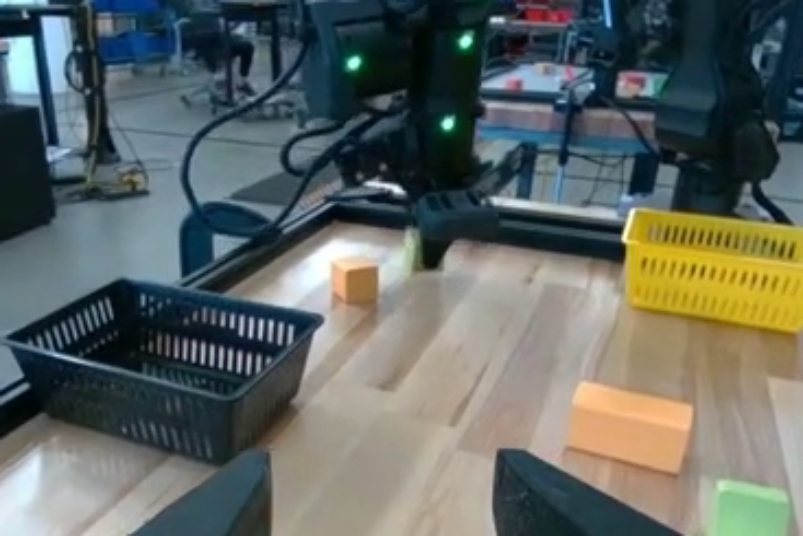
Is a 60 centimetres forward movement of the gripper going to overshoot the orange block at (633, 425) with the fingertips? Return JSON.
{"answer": true}
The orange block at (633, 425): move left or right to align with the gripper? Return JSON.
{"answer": "left"}
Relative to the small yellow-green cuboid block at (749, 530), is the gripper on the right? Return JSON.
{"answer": false}
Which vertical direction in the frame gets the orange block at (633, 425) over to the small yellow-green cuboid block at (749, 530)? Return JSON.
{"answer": "down"}
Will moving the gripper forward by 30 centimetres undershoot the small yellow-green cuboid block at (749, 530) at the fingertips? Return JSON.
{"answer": false}
